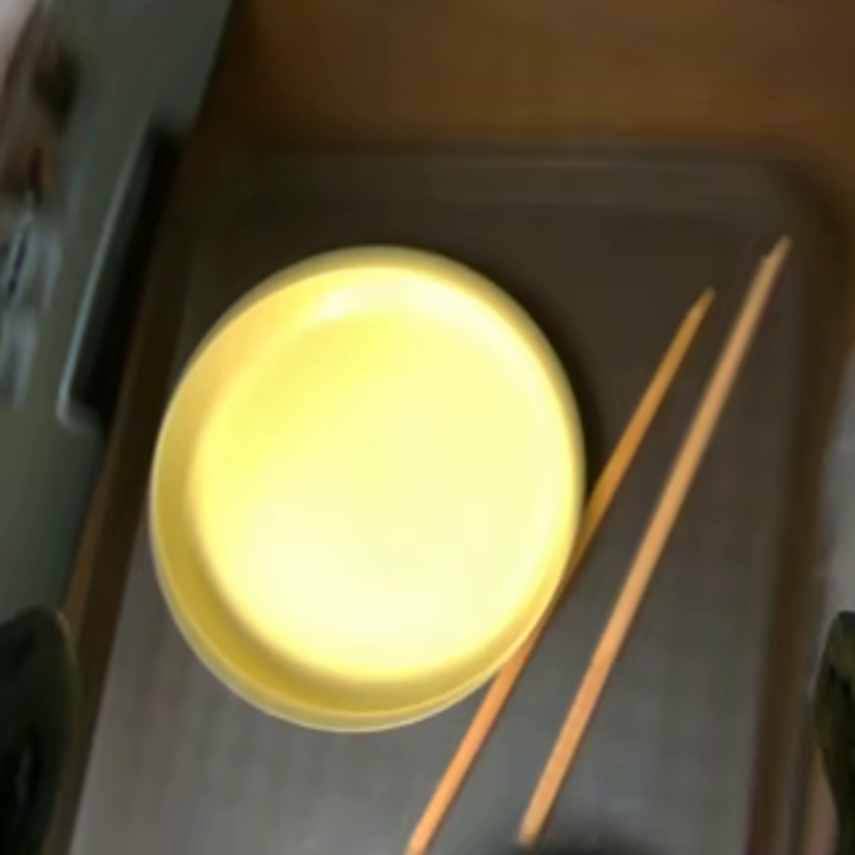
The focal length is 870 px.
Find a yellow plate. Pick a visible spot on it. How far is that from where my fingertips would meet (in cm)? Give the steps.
Where the fingertips would meet: pixel (432, 688), depth ≈ 9.5 cm
Yellow plate: pixel (368, 475), depth ≈ 36.8 cm
Forward = object depth − fingertip depth = 36.8 − 9.5 = 27.3 cm
Right of the fingertips ≈ -2.8 cm
Down from the fingertips ≈ 1.0 cm
Straight-line distance = √(forward² + right² + down²) = √(27.3² + (-2.8)² + 1.0²) = 27.5 cm
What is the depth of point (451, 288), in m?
0.362
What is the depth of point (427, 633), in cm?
34.5
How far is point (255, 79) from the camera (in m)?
0.436
